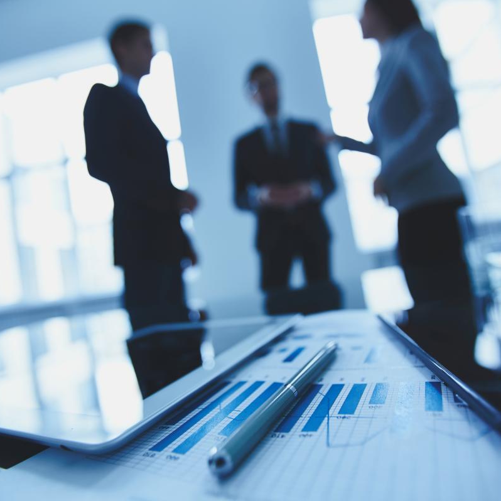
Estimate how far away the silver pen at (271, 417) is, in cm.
17.2
